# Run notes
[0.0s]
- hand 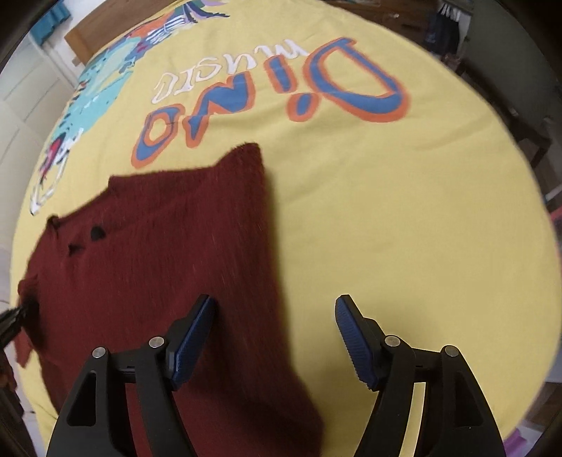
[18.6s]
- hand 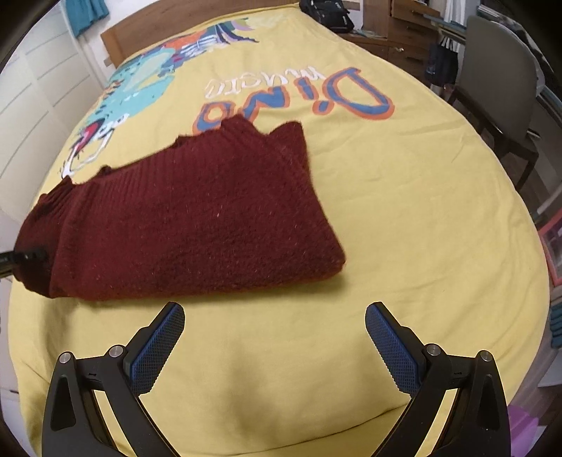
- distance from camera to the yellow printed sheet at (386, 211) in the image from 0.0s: 15.5 centimetres
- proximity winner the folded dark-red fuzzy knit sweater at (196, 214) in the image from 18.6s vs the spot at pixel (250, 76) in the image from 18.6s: The folded dark-red fuzzy knit sweater at (196, 214) in the image from 18.6s
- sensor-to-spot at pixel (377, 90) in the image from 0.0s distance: 19.6 centimetres
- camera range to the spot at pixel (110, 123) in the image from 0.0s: 28.3 centimetres
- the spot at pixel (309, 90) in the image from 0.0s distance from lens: 20.4 centimetres
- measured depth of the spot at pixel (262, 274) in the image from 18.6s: 18.2 centimetres
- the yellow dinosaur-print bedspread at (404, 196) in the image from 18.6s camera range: 21.8 centimetres
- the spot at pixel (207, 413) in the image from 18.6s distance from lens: 15.3 centimetres
